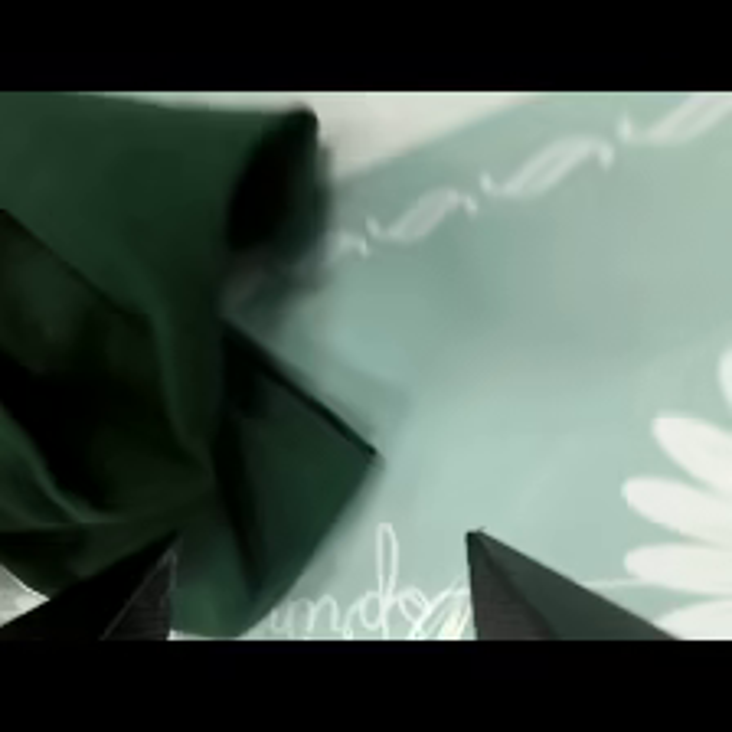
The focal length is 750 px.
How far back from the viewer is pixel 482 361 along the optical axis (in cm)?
21.5

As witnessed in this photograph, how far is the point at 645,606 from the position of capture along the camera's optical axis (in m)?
0.21

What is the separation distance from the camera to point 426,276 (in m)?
0.22

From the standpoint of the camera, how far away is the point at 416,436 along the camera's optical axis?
0.23 m

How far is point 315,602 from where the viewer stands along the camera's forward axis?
0.28 meters

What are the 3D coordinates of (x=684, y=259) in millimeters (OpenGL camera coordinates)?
(87, 35, -177)

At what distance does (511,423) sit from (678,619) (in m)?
0.07

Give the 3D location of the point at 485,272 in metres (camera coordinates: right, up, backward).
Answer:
(0.046, 0.037, -0.206)

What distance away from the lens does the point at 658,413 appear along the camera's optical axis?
19.2cm

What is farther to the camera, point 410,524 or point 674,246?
point 410,524

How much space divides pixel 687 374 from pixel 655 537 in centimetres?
4.6

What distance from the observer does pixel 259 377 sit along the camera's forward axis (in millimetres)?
248

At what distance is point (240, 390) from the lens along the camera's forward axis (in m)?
0.25

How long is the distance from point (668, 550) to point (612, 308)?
67 millimetres

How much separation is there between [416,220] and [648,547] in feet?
0.36

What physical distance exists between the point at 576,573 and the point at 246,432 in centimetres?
11.2

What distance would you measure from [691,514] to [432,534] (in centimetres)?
7.8

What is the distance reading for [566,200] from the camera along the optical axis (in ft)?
0.62

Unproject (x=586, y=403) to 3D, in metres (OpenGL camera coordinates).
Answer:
(0.072, 0.001, -0.201)

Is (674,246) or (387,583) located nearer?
(674,246)
